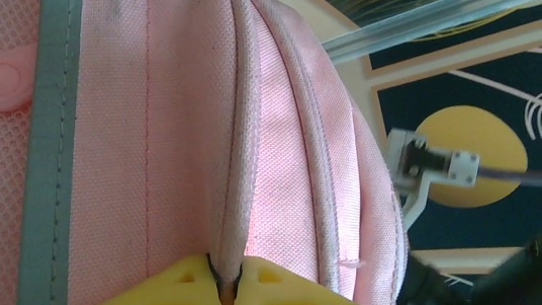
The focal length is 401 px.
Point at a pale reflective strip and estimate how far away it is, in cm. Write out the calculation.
Position in the image: (56, 90)
Opposite edges: (31, 133), (72, 135)
Apparent size = √((72 - 31)² + (135 - 133)²) = 41 px
Actual size ≈ 1.0 cm
Distance from the camera = focal length · actual size / apparent size = 401 · 1.0 / 41 = 9.8 cm
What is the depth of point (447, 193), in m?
0.703
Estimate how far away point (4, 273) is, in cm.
9.6
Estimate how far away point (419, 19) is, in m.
0.721
